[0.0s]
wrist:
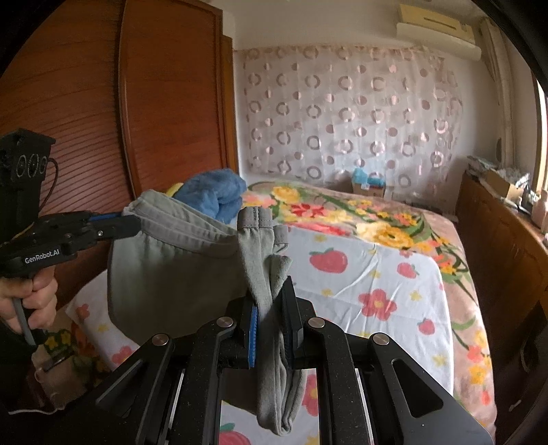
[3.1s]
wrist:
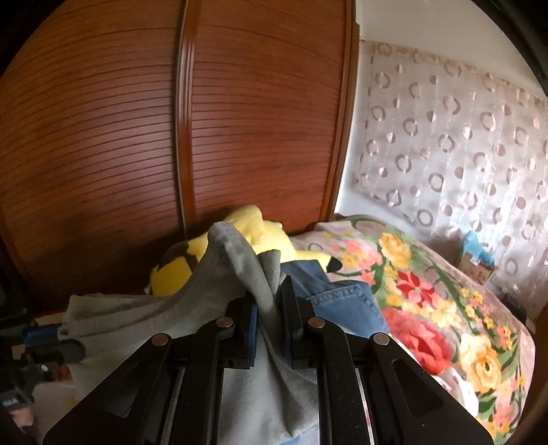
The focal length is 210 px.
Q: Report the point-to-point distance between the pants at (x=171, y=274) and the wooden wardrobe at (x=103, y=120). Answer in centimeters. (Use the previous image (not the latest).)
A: 91 cm
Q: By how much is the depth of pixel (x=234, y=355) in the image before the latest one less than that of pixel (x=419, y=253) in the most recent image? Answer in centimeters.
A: 80 cm
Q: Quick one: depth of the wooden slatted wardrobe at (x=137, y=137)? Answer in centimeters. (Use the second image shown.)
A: 46 cm
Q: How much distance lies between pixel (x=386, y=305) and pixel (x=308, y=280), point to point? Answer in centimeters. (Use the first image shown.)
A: 14 cm
